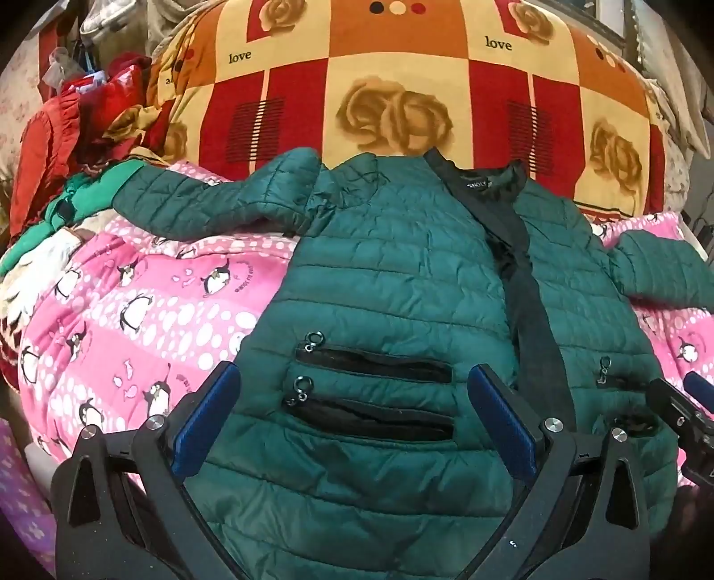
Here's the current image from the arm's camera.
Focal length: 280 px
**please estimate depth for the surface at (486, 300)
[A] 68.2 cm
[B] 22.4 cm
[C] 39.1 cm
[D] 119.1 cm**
B

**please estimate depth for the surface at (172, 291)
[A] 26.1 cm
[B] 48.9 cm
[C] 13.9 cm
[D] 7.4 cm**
A

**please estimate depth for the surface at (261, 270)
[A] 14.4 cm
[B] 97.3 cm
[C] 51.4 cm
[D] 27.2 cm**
D

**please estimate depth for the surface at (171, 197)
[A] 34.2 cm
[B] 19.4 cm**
A

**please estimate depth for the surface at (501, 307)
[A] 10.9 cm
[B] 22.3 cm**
B

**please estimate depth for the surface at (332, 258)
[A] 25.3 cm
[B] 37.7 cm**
A

